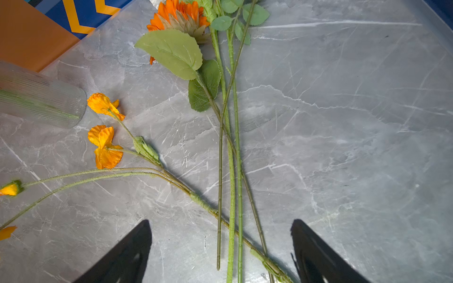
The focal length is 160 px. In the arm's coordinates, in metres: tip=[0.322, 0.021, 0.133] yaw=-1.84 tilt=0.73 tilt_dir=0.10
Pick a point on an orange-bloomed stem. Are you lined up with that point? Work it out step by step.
Orange-bloomed stem: at (105, 147)
Spot straight below the gripper: (248, 196)
Offset right in the image ≈ -0.246 m
Offset up in the image ≈ 0.072 m
Image right, in the arm's axes = (cos(yaw), sin(yaw)) = (cos(-1.84), sin(-1.84)) = (-0.266, -0.964)
Image up, in the arm's axes = (-sin(yaw), cos(yaw)) = (0.964, -0.266)
Move = offset right · image right + offset up · image up = -0.246 · (-0.266, -0.964) + 0.072 · (0.964, -0.266) = (0.135, 0.218) m
New position = tip + move = (0.322, 0.021) + (0.135, 0.218) = (0.457, 0.239) m
Distance to move = √(0.135² + 0.218²) = 0.256 m
Lined up (within 0.02 m)? 0.256 ≥ 0.02, so no
